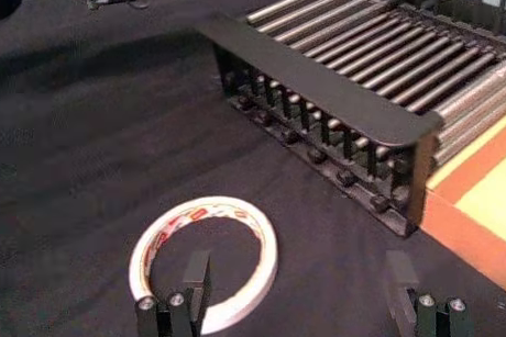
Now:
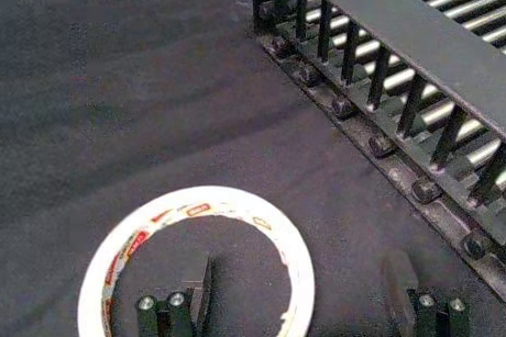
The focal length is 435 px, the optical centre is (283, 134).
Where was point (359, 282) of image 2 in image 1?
[306, 239]
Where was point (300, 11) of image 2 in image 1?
[252, 77]
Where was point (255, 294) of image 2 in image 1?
[240, 256]
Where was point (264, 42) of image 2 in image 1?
[232, 101]
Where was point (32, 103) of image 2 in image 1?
[75, 167]
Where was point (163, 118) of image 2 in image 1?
[168, 162]
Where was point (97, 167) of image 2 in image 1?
[127, 200]
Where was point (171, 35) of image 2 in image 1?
[166, 107]
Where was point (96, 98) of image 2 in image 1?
[119, 157]
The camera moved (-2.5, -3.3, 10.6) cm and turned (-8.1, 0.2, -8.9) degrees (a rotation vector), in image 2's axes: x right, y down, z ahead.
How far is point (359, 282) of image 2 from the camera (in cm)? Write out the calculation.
Match in image 1: (306, 239)
Lens distortion: small
With the camera's turn undone = (306, 239) rotated by (8.1, -0.2, 8.9) degrees = (293, 178)
Parallax in y = 178 − 282 = -104 px
Pixels from centre = 178 − 134 = 44 px
Depth = (focal length × move down − pixels from centre × move ahead) / parallax = (435 × (-3.3) − 44 × 10.6) / (-104) = (-1435.5 − 466.4) / (-104) = -1901.9 / (-104) = 18.3 cm
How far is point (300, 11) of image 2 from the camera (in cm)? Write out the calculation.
Match in image 1: (252, 77)
Lens distortion: small
With the camera's turn undone = (252, 77) rotated by (8.1, -0.2, 8.9) degrees = (264, 9)
Parallax in x = 264 − 300 = -36 px
Pixels from centre = 264 − 283 = -19 px
Depth = (focal length × move right − pixels from centre × move ahead) / parallax = (435 × (-2.5) − (-19) × 10.6) / (-36) = (-1087.5 − (-201.4)) / (-36) = -886.1 / (-36) = 24.6 cm
